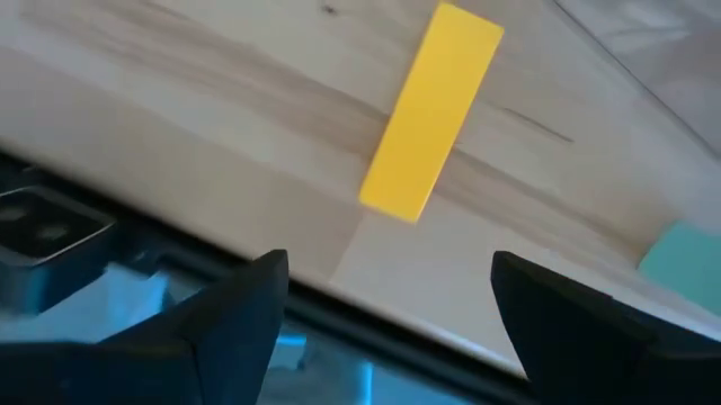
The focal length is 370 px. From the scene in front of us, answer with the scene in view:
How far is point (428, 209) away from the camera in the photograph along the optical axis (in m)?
0.183

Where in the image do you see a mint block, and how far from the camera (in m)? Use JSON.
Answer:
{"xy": [686, 261], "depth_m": 0.178}

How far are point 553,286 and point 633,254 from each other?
0.146 metres

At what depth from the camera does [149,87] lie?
0.562 feet

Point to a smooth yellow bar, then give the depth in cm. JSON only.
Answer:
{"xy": [434, 108], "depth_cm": 15.5}

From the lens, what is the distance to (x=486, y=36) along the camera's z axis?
5.85 inches

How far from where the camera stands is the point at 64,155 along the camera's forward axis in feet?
0.594

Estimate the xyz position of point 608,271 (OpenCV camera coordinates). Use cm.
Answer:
(13.1, 3.8, 18.8)

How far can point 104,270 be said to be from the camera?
18.0 centimetres

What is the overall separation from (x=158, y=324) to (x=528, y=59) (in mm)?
173

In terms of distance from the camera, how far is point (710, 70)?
0.161 meters

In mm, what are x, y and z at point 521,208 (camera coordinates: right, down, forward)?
(81, 5, 181)

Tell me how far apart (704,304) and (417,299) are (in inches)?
5.70

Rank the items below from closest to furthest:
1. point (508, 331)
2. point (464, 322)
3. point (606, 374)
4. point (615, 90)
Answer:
point (606, 374) < point (508, 331) < point (615, 90) < point (464, 322)

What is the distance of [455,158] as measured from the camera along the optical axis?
0.176m

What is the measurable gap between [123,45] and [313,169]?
105mm

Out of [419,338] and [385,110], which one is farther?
[419,338]

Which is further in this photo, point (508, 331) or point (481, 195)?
point (481, 195)

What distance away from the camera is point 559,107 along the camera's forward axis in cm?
16.7
